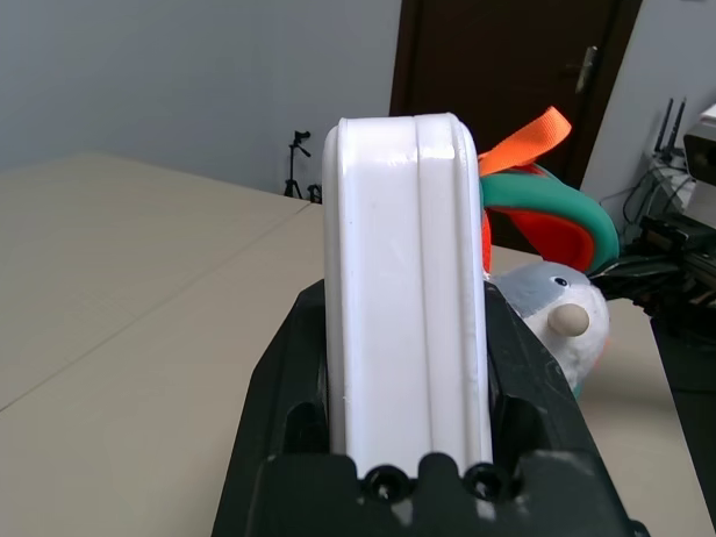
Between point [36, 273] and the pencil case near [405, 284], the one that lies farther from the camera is point [36, 273].
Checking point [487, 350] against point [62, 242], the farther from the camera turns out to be point [62, 242].
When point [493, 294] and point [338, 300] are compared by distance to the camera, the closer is point [338, 300].
